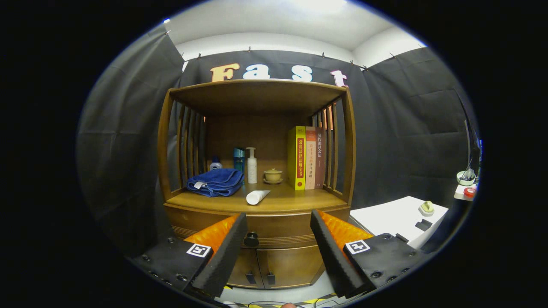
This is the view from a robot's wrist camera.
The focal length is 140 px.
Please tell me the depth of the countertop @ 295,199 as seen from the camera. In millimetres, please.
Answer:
416 millimetres
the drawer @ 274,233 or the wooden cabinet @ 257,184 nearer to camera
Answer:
the drawer
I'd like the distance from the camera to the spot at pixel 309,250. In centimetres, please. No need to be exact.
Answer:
33 centimetres
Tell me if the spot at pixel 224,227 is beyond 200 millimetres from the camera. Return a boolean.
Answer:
false
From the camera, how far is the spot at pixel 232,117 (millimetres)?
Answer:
687 millimetres
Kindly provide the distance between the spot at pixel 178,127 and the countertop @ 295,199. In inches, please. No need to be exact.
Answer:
20 inches
